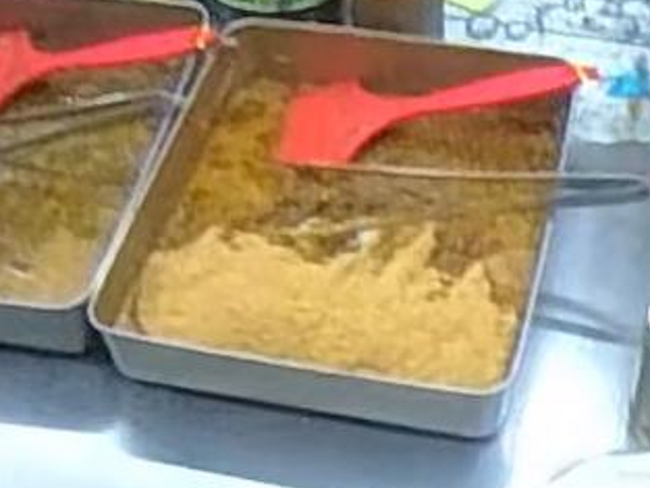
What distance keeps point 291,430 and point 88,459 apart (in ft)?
0.43

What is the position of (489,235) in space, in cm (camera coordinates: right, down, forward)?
(11.9, -0.6, 95.4)

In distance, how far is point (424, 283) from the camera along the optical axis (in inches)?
36.05

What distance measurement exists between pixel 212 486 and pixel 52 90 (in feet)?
1.29

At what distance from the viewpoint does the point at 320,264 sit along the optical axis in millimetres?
930

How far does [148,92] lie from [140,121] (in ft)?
0.08

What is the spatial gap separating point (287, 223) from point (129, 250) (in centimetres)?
11.8

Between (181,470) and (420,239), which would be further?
(420,239)

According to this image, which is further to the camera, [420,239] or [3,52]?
[3,52]

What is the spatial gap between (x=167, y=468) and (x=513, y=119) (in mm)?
393

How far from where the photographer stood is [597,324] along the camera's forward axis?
36.00 inches

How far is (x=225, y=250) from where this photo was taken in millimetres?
953

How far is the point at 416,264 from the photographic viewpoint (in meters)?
0.93

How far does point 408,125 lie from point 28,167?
29.9 centimetres

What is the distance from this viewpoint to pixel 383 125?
1034 millimetres

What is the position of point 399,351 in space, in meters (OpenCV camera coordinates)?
(0.049, 0.070, 0.856)

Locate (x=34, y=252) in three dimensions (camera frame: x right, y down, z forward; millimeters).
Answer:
(-211, 6, 968)

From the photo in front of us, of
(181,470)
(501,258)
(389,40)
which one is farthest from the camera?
(389,40)

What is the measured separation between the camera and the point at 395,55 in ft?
3.46

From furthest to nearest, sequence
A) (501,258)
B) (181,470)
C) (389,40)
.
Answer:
(389,40), (501,258), (181,470)

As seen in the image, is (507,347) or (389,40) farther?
(389,40)

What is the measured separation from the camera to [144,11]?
1.10 meters

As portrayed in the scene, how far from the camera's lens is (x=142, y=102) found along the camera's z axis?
1.02m
